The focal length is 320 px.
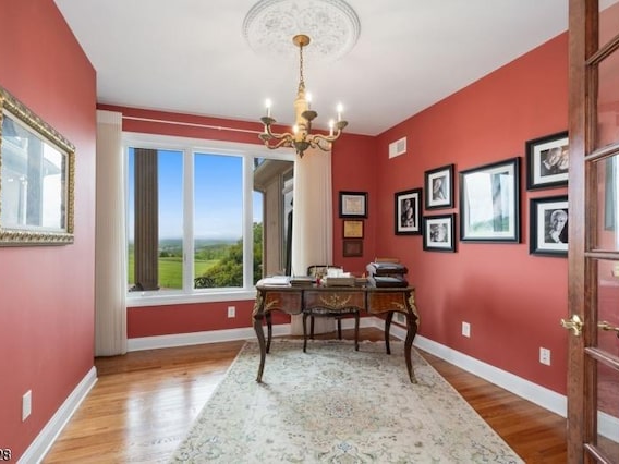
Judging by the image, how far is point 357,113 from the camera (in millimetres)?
3693

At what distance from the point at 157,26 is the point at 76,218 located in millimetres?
1452

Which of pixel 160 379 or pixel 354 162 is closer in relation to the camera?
pixel 160 379

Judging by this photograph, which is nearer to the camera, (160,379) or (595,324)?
(595,324)

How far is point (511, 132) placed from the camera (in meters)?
2.62

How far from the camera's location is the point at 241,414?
2.12 metres

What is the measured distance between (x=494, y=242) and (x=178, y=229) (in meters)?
3.23

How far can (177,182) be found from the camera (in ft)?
12.3

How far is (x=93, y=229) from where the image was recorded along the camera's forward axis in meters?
2.66

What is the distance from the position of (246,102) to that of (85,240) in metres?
2.01

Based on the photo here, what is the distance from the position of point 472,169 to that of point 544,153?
2.08ft

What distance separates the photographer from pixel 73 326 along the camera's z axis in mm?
2225

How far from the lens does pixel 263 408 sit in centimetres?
220

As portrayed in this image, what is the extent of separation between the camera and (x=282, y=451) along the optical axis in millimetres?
1767

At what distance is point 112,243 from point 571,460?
3.62 m

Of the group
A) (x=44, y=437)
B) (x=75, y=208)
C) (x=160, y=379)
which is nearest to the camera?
(x=44, y=437)

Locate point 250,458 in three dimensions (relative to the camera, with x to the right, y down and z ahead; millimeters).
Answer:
(-319, 1206, 1710)

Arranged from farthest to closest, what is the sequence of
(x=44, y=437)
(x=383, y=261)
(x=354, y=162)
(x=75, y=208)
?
(x=354, y=162), (x=383, y=261), (x=75, y=208), (x=44, y=437)

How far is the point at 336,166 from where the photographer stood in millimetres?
4273

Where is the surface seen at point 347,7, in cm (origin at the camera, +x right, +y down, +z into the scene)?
(22, -135, 195)

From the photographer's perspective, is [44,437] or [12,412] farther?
[44,437]

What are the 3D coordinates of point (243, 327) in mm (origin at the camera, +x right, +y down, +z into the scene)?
(-794, 1141, 3832)

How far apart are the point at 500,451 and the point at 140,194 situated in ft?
12.6
